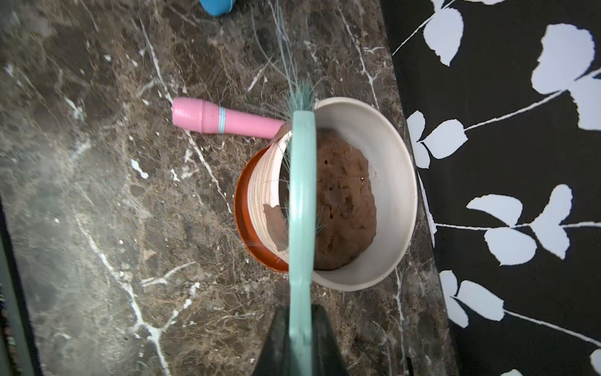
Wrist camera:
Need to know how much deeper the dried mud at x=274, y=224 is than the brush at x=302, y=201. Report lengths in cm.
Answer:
roughly 12.5 cm
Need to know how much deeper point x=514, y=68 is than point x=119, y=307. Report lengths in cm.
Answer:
roughly 8.7 cm
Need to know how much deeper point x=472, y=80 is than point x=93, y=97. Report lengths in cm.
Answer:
roughly 13.7 cm
